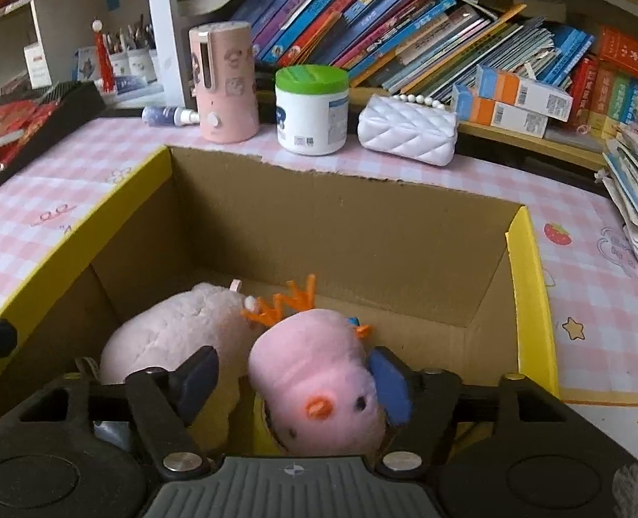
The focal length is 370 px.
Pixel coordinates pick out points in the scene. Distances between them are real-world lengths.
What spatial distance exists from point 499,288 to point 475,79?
1.324ft

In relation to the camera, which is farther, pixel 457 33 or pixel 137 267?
pixel 457 33

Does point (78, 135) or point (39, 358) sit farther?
point (78, 135)

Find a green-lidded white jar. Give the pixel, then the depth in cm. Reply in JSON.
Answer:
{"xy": [313, 110], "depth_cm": 41.9}

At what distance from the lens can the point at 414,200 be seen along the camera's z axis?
0.213 metres

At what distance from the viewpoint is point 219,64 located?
412 millimetres

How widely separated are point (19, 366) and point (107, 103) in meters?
0.699

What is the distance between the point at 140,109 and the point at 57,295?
1.973ft

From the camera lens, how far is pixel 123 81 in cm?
68.2

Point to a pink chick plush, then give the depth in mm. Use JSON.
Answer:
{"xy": [315, 382], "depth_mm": 120}

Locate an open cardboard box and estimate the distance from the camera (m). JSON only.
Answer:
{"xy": [525, 282], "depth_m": 0.166}

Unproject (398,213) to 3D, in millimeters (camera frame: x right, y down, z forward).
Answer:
(48, -27, 222)

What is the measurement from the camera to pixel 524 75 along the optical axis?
45.9 cm

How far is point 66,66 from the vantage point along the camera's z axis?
66.2 centimetres

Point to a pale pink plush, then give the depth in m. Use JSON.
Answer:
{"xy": [165, 332], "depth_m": 0.180}

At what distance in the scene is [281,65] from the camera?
1.807 feet

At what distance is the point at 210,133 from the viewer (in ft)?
1.581

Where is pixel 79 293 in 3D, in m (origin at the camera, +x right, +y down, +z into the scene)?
(-0.134, 0.019, 0.179)

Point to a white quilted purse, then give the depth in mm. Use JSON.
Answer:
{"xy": [408, 130], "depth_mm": 427}

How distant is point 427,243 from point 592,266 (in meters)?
0.258

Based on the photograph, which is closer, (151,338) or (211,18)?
(151,338)

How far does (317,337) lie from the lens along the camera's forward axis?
5.11 inches
